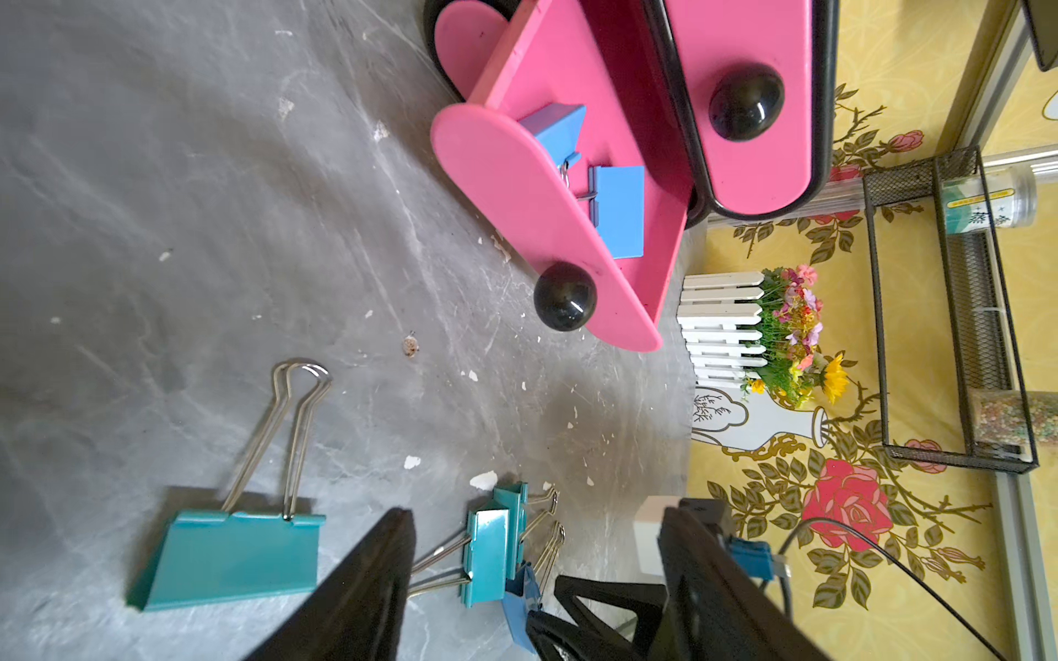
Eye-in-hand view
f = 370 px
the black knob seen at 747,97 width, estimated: 2.9 centimeters
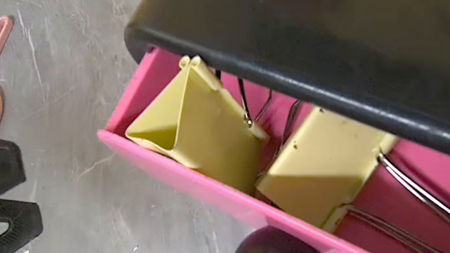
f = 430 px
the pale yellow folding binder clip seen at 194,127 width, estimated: 2.8 centimeters
